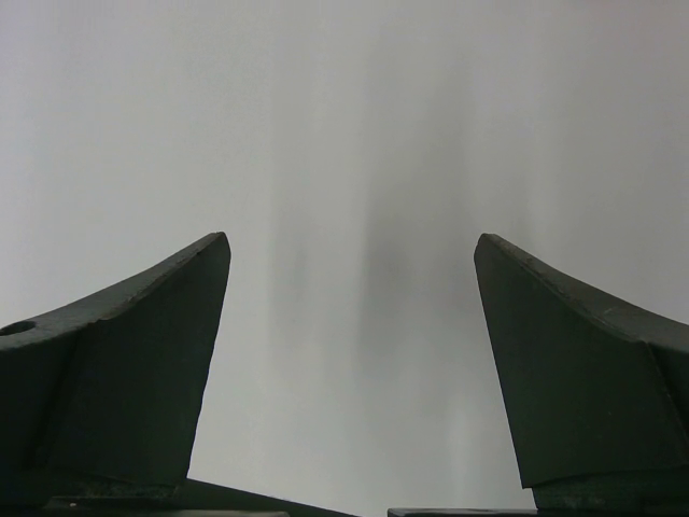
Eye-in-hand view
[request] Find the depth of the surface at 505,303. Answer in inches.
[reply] 4.7 inches.
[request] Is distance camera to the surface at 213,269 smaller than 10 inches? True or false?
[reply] True.
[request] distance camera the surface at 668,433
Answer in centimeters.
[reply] 6.3 centimeters.
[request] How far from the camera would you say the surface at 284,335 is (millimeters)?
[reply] 287 millimeters.
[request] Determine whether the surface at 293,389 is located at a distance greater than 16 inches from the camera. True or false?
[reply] False.
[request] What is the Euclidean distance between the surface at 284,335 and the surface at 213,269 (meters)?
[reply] 0.164 meters.
